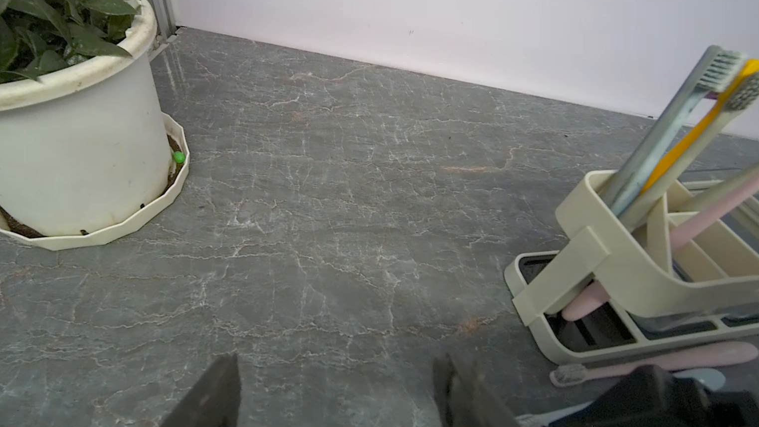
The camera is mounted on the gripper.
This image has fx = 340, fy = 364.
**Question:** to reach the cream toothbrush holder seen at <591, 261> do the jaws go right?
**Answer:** yes

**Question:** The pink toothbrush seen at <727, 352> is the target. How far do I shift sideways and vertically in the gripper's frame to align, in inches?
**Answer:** The gripper should go 12.5 in right and 5.7 in down.

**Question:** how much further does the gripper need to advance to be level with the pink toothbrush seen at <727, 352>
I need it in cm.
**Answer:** About 12.0 cm along the axis.

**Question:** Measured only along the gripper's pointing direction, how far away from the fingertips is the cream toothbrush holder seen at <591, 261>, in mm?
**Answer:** Around 105 mm to go.

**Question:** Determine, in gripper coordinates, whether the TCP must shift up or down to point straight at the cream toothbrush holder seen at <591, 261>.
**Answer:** It's down in the gripper's frame.

